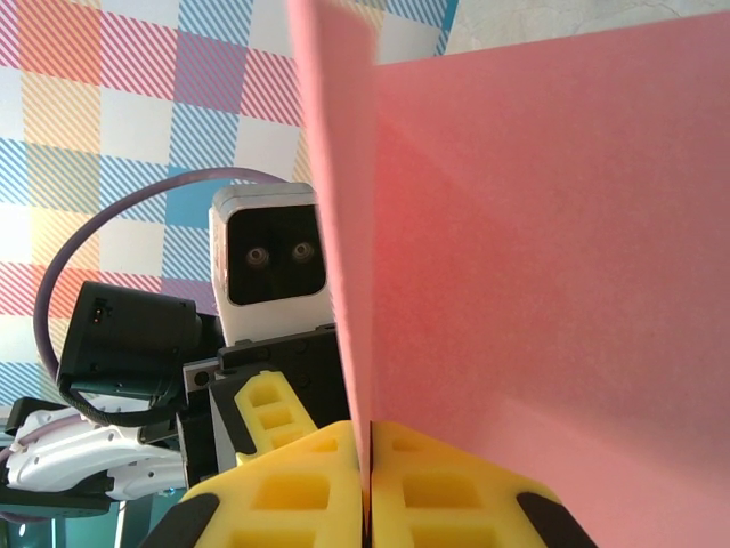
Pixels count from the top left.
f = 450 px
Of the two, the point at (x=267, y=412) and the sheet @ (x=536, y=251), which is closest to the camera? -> the point at (x=267, y=412)
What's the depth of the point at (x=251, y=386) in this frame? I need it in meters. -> around 0.153 m
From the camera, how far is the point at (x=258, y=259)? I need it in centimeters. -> around 17.7 cm
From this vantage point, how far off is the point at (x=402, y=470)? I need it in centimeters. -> around 6.9 cm
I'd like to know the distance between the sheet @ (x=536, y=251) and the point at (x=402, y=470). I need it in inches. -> around 5.6 in
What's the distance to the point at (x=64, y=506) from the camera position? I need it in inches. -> around 15.3 in
